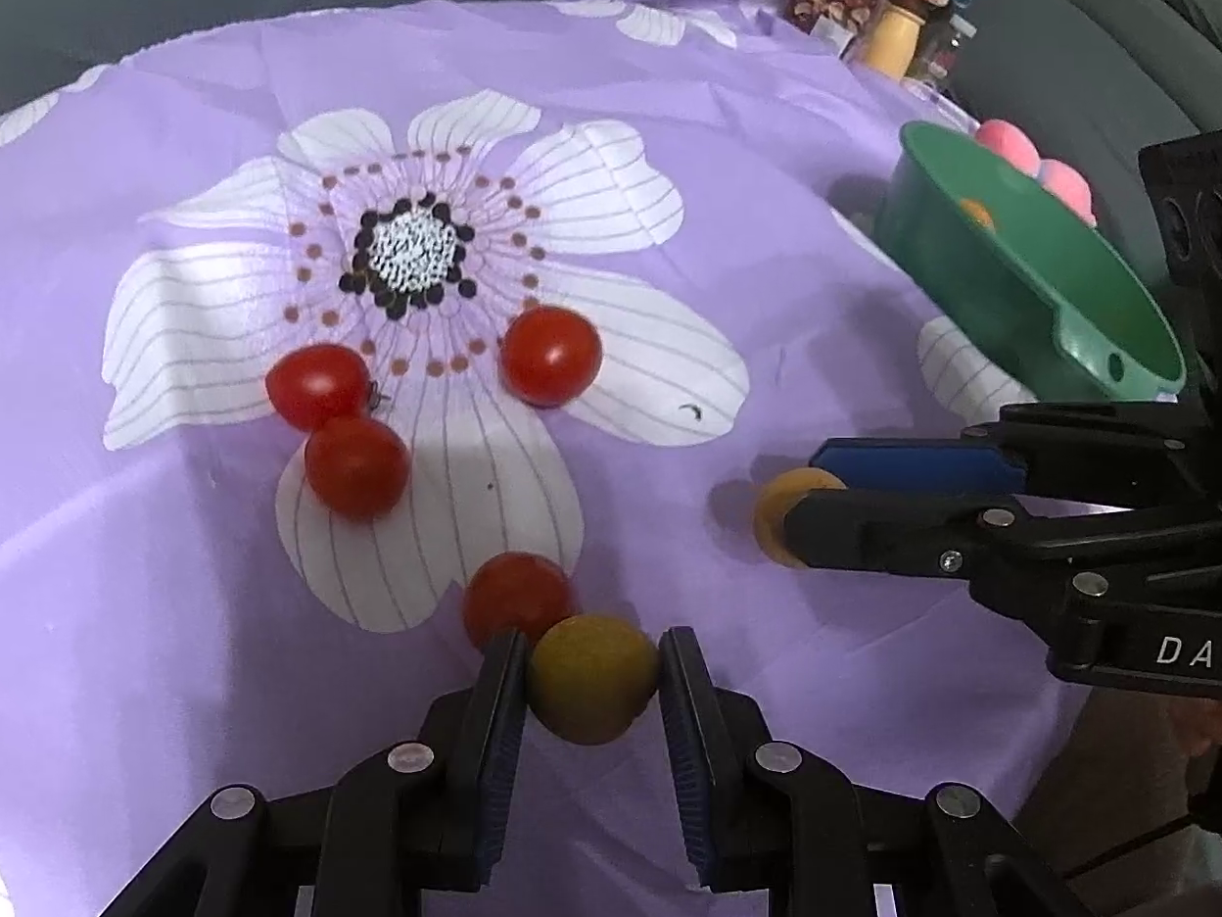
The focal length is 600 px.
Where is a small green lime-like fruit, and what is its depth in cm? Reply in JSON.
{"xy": [591, 681], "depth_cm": 10.6}
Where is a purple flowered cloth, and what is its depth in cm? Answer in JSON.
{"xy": [91, 602], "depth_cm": 10.9}
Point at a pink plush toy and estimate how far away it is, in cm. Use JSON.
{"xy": [1000, 137], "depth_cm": 47.8}
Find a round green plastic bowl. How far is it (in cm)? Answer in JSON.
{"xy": [1038, 287], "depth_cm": 18.1}
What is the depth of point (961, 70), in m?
0.58
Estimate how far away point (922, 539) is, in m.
0.11
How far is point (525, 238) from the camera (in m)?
0.21
